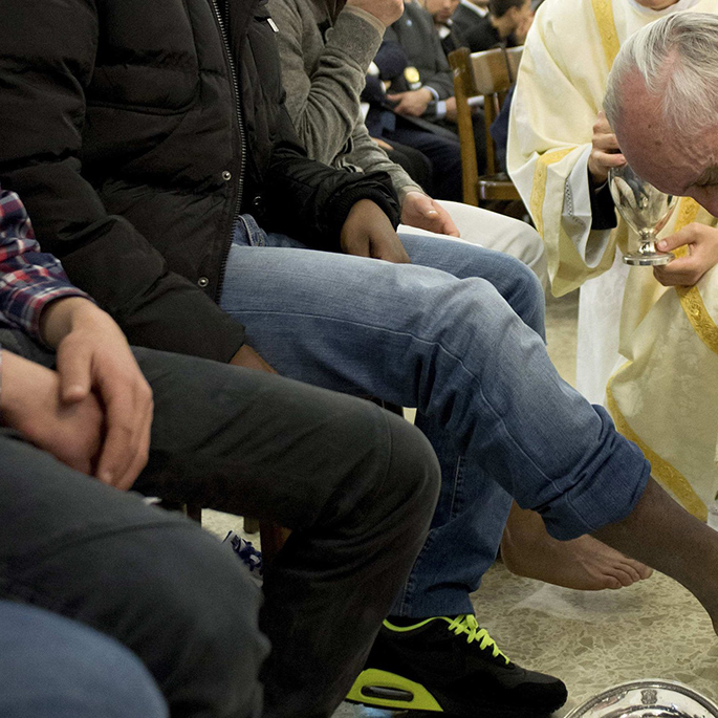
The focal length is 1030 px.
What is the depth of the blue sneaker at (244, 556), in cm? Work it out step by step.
Opposite edges: (225, 536), (262, 579)
Actual size across the view ≈ 10.6 cm
Size in the image = √((262 - 225)² + (579 - 536)²) = 57 px
Depth = focal length · actual size / size in the image = 1030 · 10.6 / 57 = 191.5 cm
